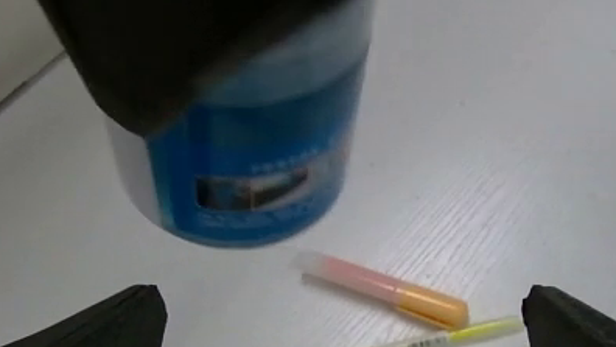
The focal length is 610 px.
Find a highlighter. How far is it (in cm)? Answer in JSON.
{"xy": [430, 305], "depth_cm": 38.5}
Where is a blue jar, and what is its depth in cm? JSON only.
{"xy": [246, 170], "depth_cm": 13.2}
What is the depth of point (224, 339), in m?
0.41
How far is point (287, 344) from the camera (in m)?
0.40
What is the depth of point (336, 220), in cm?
43.7
